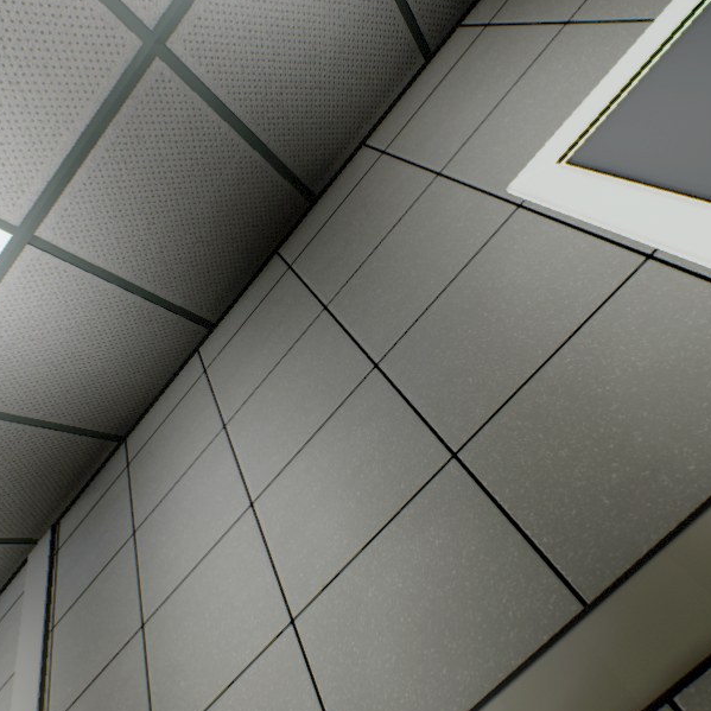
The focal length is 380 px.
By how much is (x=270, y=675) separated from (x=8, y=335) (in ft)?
6.38

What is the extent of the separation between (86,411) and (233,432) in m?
1.09

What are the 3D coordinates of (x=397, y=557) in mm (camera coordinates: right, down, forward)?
(132, 630, 1199)

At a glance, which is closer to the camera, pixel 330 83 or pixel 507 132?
pixel 507 132

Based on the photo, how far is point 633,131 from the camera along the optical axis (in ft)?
4.00

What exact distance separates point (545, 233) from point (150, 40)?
1747mm

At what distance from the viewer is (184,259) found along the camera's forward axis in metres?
2.10

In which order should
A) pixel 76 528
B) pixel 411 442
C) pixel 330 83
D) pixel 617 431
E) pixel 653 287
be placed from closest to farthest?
pixel 617 431
pixel 653 287
pixel 411 442
pixel 330 83
pixel 76 528

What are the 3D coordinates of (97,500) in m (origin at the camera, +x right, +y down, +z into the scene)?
(-1.67, 0.94, 2.53)

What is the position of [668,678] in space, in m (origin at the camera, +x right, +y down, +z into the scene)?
(0.61, 0.63, 0.74)

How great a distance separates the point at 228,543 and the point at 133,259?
1468 millimetres

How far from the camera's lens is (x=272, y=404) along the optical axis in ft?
6.02

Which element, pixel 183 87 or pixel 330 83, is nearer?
pixel 183 87

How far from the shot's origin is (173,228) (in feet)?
6.50

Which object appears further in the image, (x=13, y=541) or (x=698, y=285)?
(x=13, y=541)

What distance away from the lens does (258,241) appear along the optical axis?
223cm

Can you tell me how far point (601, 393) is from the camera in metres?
1.02

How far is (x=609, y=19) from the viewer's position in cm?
146

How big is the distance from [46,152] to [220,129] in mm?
714

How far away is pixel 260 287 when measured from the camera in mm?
2303

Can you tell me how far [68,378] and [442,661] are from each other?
2.28 meters

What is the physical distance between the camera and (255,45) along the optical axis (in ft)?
5.58

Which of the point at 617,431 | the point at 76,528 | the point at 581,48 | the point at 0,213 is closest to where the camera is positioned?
the point at 617,431
